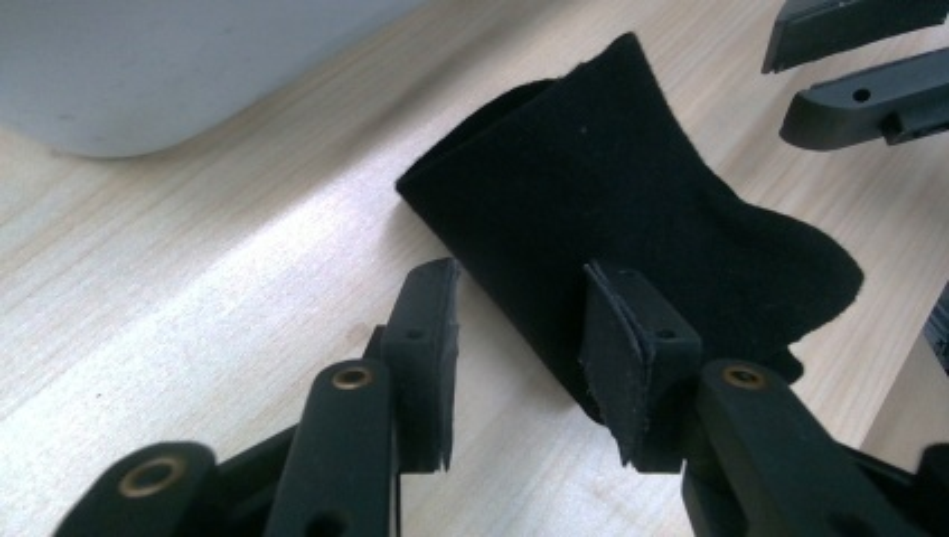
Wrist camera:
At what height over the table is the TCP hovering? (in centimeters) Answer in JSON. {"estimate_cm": 3.0}
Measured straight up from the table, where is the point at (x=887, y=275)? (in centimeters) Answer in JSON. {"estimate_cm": 0.0}
